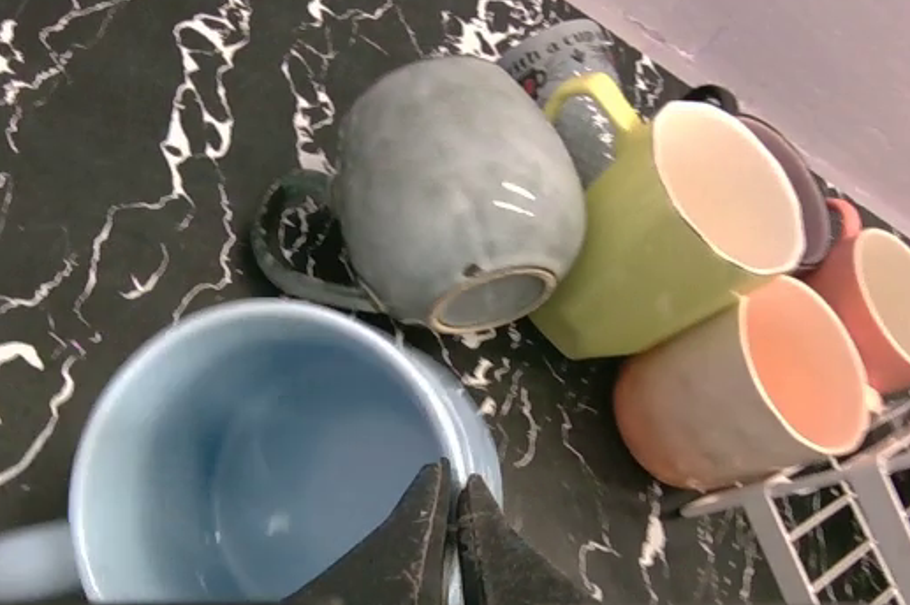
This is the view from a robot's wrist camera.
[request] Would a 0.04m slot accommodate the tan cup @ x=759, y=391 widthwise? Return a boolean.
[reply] False
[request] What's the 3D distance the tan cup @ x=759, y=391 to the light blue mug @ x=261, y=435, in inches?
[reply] About 7.9in, straight-line.
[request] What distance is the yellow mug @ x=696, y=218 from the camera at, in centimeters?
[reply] About 27.4cm.
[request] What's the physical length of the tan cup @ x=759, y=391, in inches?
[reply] I make the tan cup @ x=759, y=391 about 4.6in.
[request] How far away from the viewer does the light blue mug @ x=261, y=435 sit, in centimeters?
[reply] It's about 18.0cm away.
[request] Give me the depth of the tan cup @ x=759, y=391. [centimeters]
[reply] Close to 28.1cm.
